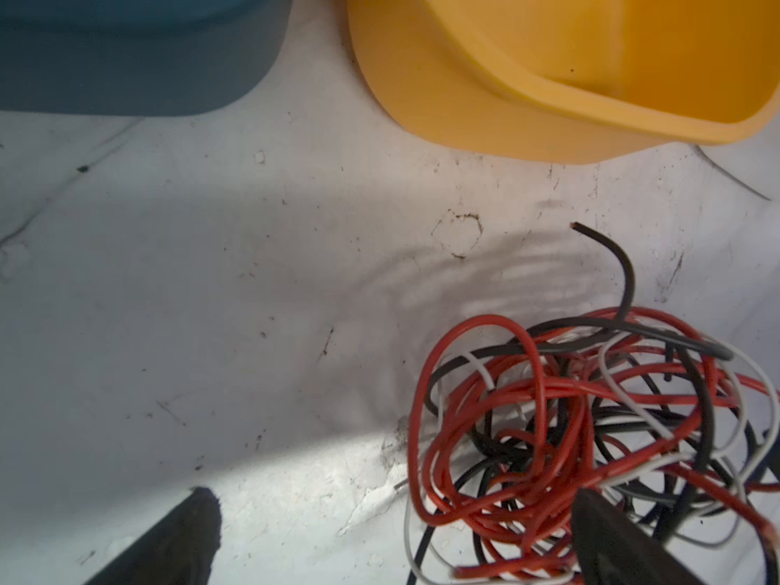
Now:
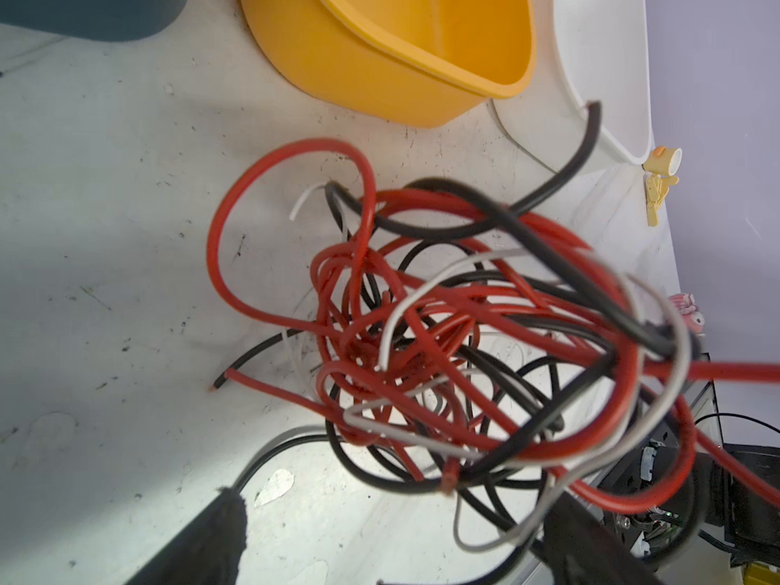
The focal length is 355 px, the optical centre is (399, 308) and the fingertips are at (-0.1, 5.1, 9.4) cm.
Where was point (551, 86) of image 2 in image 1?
out of view
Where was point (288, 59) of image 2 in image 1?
[401, 104]
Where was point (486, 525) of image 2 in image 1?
out of view
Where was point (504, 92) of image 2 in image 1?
[719, 136]
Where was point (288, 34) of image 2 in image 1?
[401, 78]
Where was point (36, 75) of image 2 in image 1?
[121, 164]
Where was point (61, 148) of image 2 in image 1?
[143, 247]
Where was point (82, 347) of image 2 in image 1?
[156, 468]
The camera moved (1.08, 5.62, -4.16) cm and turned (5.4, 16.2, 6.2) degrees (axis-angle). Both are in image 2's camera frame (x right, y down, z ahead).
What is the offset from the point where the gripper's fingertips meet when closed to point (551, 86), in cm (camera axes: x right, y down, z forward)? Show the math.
Match in image 1: out of view, so can't triangulate
Depth by eye: about 24.3 cm
Right of the camera: about 10.4 cm
Down from the camera: about -14.2 cm
From the fingertips = (right, down, depth) - fingertips = (10.4, -14.2, 24.3) - (-0.1, 5.1, 9.4) = (10.5, -19.3, 14.9) cm
Would the fingertips close on that exact spot? no
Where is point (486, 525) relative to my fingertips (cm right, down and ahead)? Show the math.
Match in image 1: out of view, so can't triangulate
Depth by eye: about 24.3 cm
Right of the camera: about 6.0 cm
Down from the camera: about 13.9 cm
From the fingertips = (right, down, depth) - fingertips = (6.0, 13.9, 24.3) - (-0.1, 5.1, 9.4) = (6.1, 8.8, 14.9) cm
Would the fingertips close on that exact spot? no
